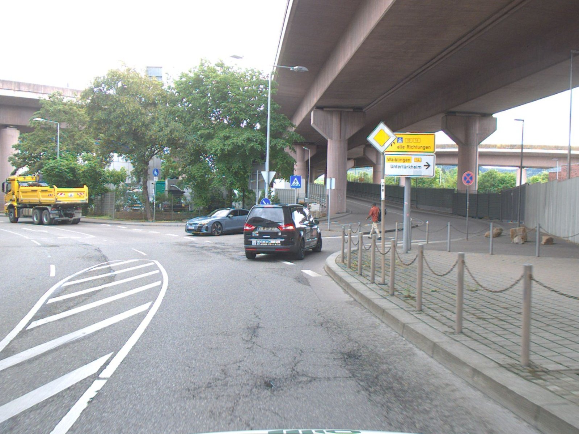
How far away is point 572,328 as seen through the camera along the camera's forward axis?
6892 millimetres

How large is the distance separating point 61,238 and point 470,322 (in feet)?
85.8

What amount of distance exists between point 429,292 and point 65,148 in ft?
170

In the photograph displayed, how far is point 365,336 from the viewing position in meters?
7.42

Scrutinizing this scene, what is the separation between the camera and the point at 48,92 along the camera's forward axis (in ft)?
206

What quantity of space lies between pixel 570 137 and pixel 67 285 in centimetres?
2431

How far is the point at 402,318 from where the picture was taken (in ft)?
25.5

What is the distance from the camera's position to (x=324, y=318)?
8.81 m

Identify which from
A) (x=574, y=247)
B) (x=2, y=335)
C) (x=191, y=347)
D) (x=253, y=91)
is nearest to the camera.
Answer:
(x=191, y=347)

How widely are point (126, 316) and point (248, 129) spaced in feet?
122

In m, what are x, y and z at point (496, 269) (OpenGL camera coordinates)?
(4.70, -1.14, -13.33)

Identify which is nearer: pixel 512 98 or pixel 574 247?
pixel 574 247

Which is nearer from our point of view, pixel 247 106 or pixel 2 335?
pixel 2 335

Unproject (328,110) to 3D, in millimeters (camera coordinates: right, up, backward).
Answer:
(4080, 10575, -60899)

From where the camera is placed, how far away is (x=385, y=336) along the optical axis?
24.5 ft

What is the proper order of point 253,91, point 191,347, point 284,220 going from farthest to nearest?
1. point 253,91
2. point 284,220
3. point 191,347

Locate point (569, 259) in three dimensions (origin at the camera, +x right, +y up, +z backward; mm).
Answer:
(7375, -1067, -15491)

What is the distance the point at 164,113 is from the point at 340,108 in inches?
820

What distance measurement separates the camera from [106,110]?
48255mm

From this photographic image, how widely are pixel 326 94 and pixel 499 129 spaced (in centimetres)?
1983

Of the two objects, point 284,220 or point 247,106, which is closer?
point 284,220

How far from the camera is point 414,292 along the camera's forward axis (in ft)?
31.4

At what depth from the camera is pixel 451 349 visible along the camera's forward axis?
6.11 meters
